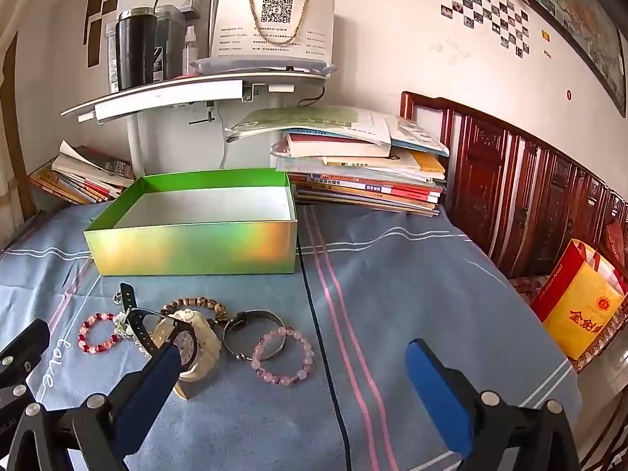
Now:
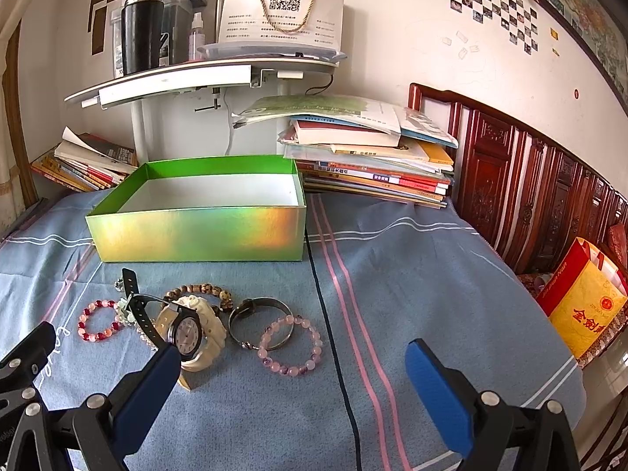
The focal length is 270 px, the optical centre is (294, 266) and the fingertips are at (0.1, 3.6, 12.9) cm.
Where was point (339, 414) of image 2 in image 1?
[329, 422]
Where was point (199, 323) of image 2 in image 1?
[194, 336]
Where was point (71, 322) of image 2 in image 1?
[72, 334]
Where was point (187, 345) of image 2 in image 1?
[183, 357]
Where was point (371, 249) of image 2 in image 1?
[362, 260]
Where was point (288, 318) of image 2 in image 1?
[280, 329]
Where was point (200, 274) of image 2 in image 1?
[195, 288]
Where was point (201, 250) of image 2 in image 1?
[196, 264]
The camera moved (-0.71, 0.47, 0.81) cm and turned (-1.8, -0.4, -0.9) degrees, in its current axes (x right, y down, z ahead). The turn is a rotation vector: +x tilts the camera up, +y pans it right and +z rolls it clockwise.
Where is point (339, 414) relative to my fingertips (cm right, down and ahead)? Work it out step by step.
In image 1: (329, 422)
Lens distortion: too large to triangulate
Depth ≈ 17.9 cm
Right of the camera ≈ 3.4 cm
Down from the camera ≈ 11.2 cm
From the fingertips = (right, down, depth) - fingertips = (3.4, 11.2, 17.9) - (0.1, 3.6, 12.9) = (3.3, 7.6, 5.0) cm
Is that point where the fingertips would close? no
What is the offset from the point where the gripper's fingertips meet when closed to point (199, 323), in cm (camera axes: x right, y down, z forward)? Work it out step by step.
In image 1: (194, 336)
Lens distortion: small
Without the rotation = (194, 336) rotated by (1.8, 0.4, 0.9) degrees = (196, 325)
Disparity in x = 196 - 199 = -3 px, too small to triangulate
Depth ≈ 19.1 cm
Right of the camera ≈ -7.2 cm
Down from the camera ≈ 4.3 cm
From the fingertips = (right, down, depth) - fingertips = (-7.2, 4.3, 19.1) - (0.1, 3.6, 12.9) = (-7.3, 0.7, 6.2) cm
Is that point where the fingertips would close? no
